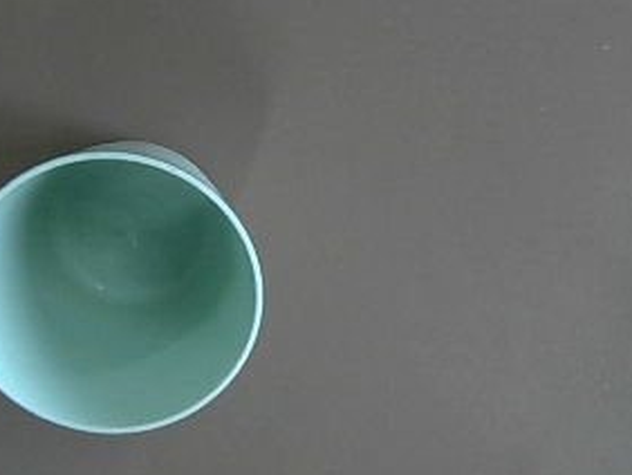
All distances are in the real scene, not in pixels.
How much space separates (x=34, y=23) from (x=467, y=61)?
0.459ft

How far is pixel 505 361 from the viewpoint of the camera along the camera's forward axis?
0.377 metres

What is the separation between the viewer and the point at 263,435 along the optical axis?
1.236ft

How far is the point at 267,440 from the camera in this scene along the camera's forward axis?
1.237ft

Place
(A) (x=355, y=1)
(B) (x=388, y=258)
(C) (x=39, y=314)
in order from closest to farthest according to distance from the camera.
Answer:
(C) (x=39, y=314), (A) (x=355, y=1), (B) (x=388, y=258)

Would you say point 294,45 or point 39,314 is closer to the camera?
point 39,314

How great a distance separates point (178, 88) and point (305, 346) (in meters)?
0.100

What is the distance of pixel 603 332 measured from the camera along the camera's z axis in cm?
37.8

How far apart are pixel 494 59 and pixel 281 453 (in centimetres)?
16.0

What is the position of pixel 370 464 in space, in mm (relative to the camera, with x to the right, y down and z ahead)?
(20, 84, 383)

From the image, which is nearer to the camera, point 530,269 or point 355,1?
point 355,1

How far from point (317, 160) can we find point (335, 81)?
0.089ft

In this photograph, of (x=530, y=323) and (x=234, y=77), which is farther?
(x=530, y=323)

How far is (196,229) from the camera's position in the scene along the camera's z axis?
354 millimetres

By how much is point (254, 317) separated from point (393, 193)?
98 mm

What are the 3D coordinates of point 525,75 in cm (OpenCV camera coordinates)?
(7.2, -5.6, 35.1)

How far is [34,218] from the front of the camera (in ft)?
1.093

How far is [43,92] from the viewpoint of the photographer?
34.0cm

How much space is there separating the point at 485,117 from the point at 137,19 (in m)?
0.119

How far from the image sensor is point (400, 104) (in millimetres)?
350

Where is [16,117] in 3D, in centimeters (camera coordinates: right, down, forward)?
(-9.5, -3.8, 34.2)

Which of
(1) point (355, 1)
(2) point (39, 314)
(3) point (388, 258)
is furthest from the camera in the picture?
(3) point (388, 258)

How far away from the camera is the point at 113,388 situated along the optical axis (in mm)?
302
